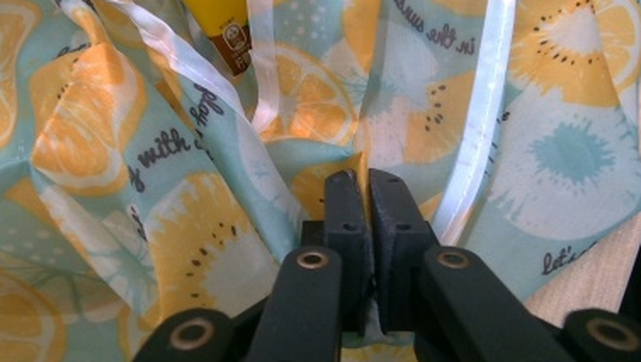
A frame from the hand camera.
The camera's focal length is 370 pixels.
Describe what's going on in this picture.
Black gripper jaws are closed on a fold of thin, crumpled fabric with a colourful printed pattern and pale trim. Part of a yellow item with a brown section shows at the top, and a light wood-like surface is visible at the lower right.

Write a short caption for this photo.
A black gripper pinches a fold of fruit-print fabric.

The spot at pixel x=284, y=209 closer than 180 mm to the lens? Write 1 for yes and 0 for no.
1

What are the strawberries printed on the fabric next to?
The fabric doesn't show strawberries; its print is of orange slices and other cut fruit with dark seeds.

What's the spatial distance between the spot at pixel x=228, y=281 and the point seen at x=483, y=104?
81 mm

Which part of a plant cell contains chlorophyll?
The chloroplasts

